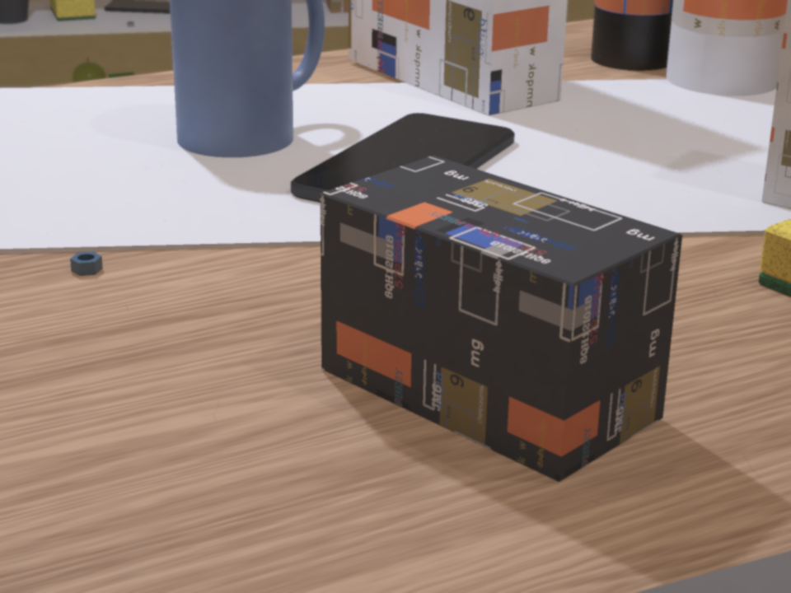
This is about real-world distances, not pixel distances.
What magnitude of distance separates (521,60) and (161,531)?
0.504 m

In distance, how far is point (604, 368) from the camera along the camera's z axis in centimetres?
50.6

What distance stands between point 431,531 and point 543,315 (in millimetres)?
83

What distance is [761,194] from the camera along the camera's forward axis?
77.4cm

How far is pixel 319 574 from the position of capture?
456 mm

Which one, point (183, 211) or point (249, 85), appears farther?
point (249, 85)

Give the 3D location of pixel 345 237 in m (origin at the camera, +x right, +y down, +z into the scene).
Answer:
(-0.019, -0.023, 0.549)

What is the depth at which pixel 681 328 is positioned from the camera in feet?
2.053

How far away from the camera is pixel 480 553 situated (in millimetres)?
468

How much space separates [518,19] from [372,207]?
0.382 meters

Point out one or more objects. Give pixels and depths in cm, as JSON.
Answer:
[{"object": "nut", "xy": [86, 263], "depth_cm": 66.5}]

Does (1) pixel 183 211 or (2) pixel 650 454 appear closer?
(2) pixel 650 454

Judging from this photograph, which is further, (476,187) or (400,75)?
(400,75)

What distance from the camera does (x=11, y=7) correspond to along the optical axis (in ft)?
8.611

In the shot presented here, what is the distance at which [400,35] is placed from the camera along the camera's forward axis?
955 mm

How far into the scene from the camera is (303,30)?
4.812 m

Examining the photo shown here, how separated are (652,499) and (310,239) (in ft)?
0.873

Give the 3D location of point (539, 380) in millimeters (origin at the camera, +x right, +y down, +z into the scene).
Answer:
(51, 30, 499)
